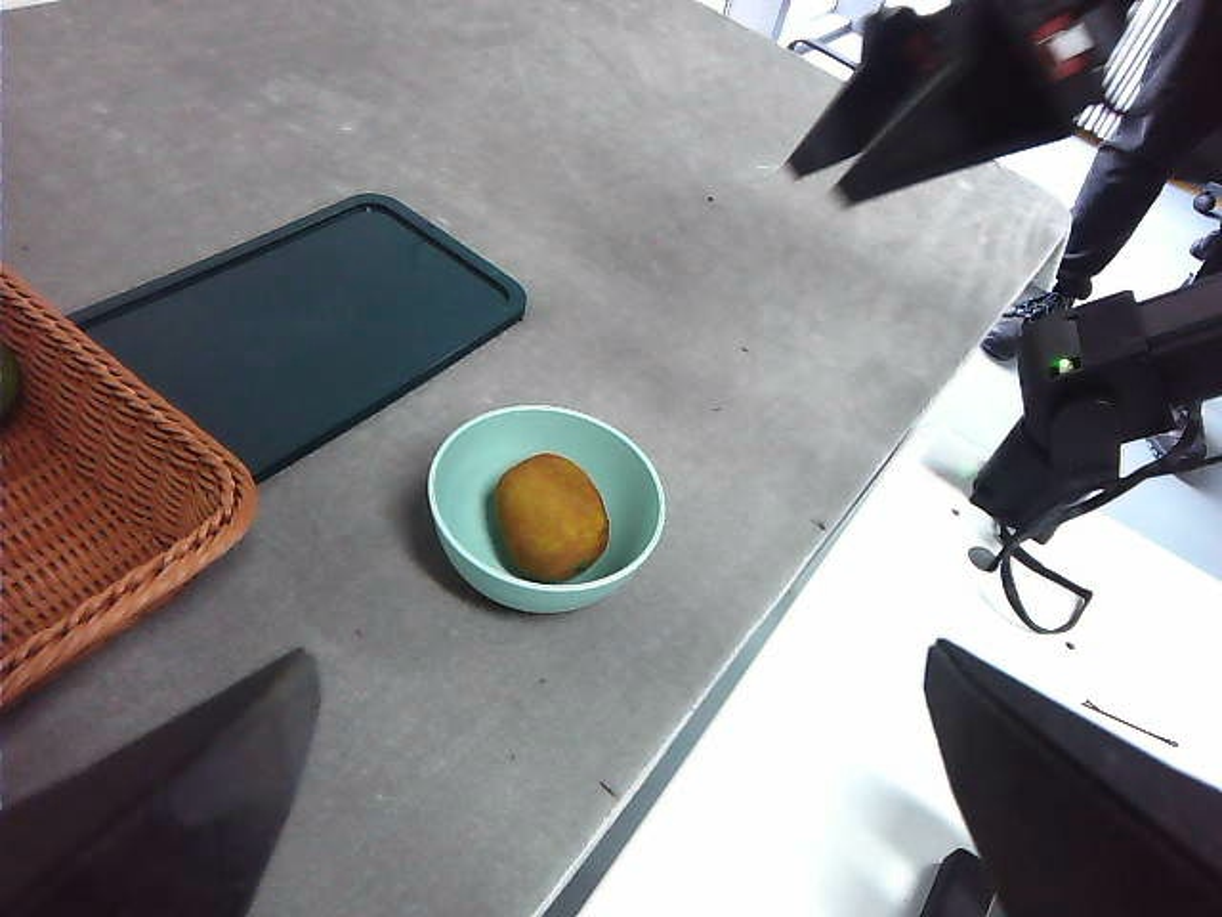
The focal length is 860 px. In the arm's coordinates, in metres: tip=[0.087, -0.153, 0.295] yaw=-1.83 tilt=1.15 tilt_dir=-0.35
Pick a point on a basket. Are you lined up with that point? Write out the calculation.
Basket: pixel (96, 499)
Going straight down, the gripper lands: below the image
Error right in the image ≈ -0.214 m
Error up in the image ≈ 0.223 m
Image right, in the arm's axes = (cos(yaw), sin(yaw)) = (cos(-1.83), sin(-1.83)) = (-0.256, -0.967)
Image up, in the arm's axes = (-sin(yaw), cos(yaw)) = (0.967, -0.256)
Move = error right · image right + error up · image up = -0.214 · (-0.256, -0.967) + 0.223 · (0.967, -0.256) = (0.270, 0.150) m
Target = tip + move = (0.087, -0.153) + (0.270, 0.150) = (0.357, -0.003) m
Distance to move = √(0.270² + 0.150²) = 0.309 m
Lined up (within 0.02 m)? 0.309 ≥ 0.02, so no
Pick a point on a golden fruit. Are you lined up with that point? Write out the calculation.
Golden fruit: pixel (552, 514)
Going straight down, the gripper lands: below the image
Error right in the image ≈ 0.007 m
Error up in the image ≈ 0.227 m
Image right, in the arm's axes = (cos(yaw), sin(yaw)) = (cos(-1.83), sin(-1.83)) = (-0.256, -0.967)
Image up, in the arm's axes = (-sin(yaw), cos(yaw)) = (0.967, -0.256)
Move = error right · image right + error up · image up = 0.007 · (-0.256, -0.967) + 0.227 · (0.967, -0.256) = (0.218, -0.065) m
Target = tip + move = (0.087, -0.153) + (0.218, -0.065) = (0.305, -0.218) m
Distance to move = √(0.218² + (-0.065)²) = 0.227 m
Lined up (within 0.02 m)? 0.227 ≥ 0.02, so no
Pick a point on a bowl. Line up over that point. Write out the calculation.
Bowl: pixel (459, 503)
Going straight down, the gripper lands: below the image
Error right in the image ≈ -0.042 m
Error up in the image ≈ 0.244 m
Image right, in the arm's axes = (cos(yaw), sin(yaw)) = (cos(-1.83), sin(-1.83)) = (-0.256, -0.967)
Image up, in the arm's axes = (-sin(yaw), cos(yaw)) = (0.967, -0.256)
Move = error right · image right + error up · image up = -0.042 · (-0.256, -0.967) + 0.244 · (0.967, -0.256) = (0.247, -0.022) m
Target = tip + move = (0.087, -0.153) + (0.247, -0.022) = (0.334, -0.175) m
Distance to move = √(0.247² + (-0.022)²) = 0.248 m
Lined up to begin with (within 0.02 m)? 0.248 ≥ 0.02, so no
